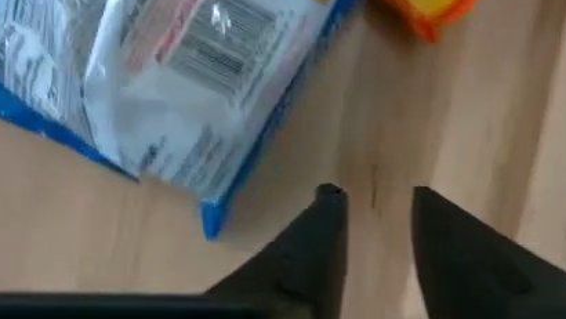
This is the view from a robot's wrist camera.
I want to know how far the surface at [482, 236] is from the camera. [centimeters] Answer in JSON.
Answer: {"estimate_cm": 7.5}
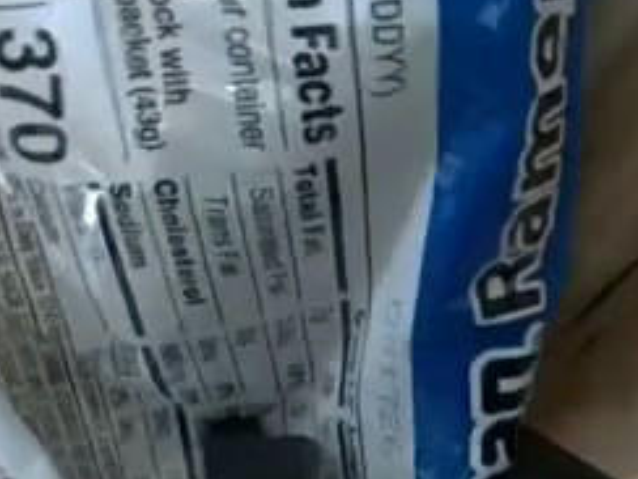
I want to know how far the surface at [317, 260] is from the camera. [centimeters] Answer in JSON.
Answer: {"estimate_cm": 8.9}
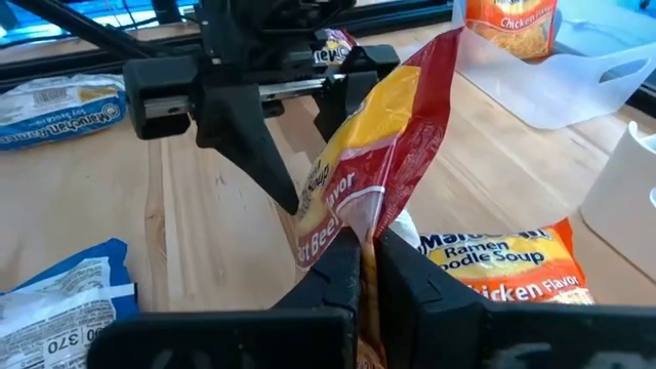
I want to know how far the surface at [322, 223] is from the camera. [centimeters] Answer in JSON.
Answer: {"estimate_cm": 10.9}
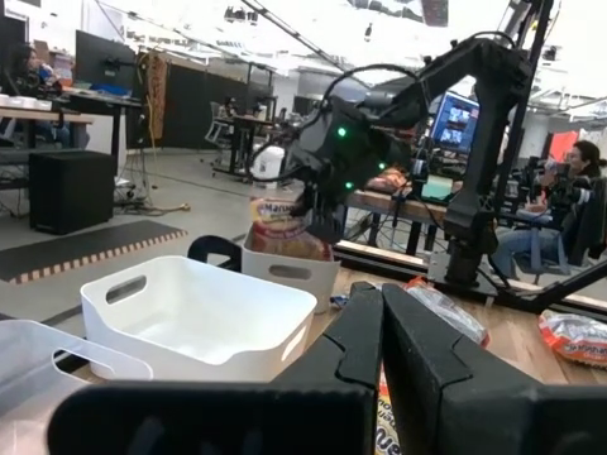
I want to know how far the surface at [41, 295] is from the camera. [centimeters] Answer in JSON.
Answer: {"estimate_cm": 231.1}
